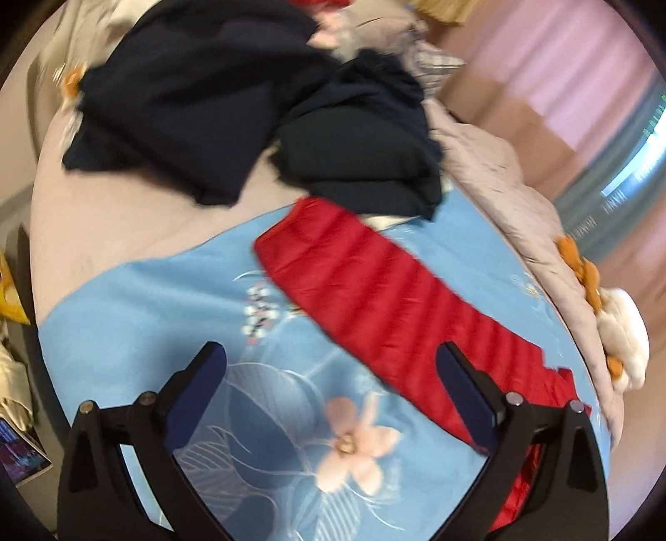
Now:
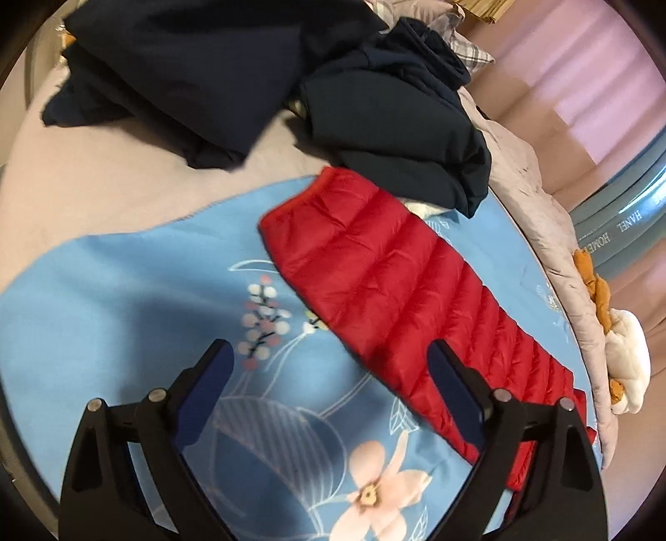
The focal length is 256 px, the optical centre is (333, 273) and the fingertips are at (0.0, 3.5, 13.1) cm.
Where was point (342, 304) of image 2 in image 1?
[315, 297]
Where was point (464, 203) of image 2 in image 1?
[424, 210]
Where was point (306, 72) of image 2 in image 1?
[280, 116]
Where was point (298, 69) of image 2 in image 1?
[273, 117]
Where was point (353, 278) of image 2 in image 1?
[322, 278]
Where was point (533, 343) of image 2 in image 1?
[492, 323]
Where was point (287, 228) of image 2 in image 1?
[273, 247]
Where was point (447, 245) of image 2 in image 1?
[398, 249]
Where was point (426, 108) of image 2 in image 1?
[379, 136]
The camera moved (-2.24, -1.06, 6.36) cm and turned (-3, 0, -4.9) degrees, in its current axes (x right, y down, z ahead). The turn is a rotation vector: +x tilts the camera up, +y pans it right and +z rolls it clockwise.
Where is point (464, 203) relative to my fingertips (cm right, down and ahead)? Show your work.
In image 1: (424, 210)
Lens distortion: too large to triangulate
Estimated depth ≈ 27.1 cm
Right of the camera ≈ 15.7 cm
Down from the camera ≈ -8.3 cm
Offset = (right, down, depth) - fingertips = (15.7, -8.3, 27.1) - (0.0, 3.5, 13.1) = (15.7, -11.8, 14.0) cm
If I closed now, would that point be between the fingertips? no
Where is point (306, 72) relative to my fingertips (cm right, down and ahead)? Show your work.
In image 1: (280, 116)
Lens distortion: too large to triangulate
Estimated depth ≈ 21.4 cm
Right of the camera ≈ -3.0 cm
Down from the camera ≈ -21.9 cm
Offset = (right, down, depth) - fingertips = (-3.0, -21.9, 21.4) - (0.0, 3.5, 13.1) = (-3.0, -25.4, 8.3) cm
If I closed now, would that point be between the fingertips? no
